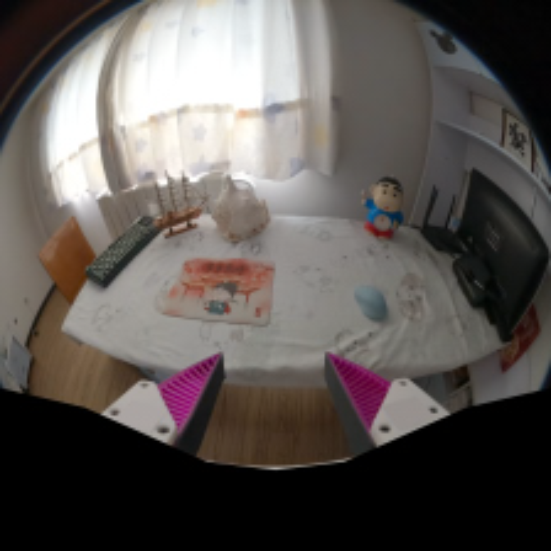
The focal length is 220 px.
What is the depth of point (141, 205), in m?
0.910
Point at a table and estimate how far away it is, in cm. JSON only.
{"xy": [296, 333], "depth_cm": 44.0}
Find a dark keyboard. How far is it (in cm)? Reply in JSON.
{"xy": [119, 252], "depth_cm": 56.7}
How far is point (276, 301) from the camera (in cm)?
50.0
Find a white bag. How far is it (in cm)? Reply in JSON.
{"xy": [239, 210], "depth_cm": 62.0}
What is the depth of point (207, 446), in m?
0.776
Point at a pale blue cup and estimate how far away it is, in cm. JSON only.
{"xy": [372, 301], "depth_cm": 46.0}
